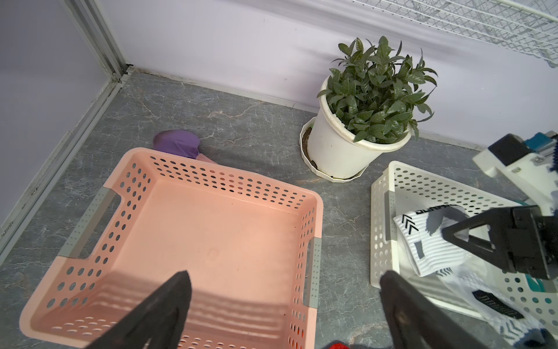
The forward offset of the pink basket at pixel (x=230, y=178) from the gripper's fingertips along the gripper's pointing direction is 21.6 cm.
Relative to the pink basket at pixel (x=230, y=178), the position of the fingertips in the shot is lower.
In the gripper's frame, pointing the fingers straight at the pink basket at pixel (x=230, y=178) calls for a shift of 8.2 cm left and 6.4 cm down.
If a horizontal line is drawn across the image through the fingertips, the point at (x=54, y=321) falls below it.
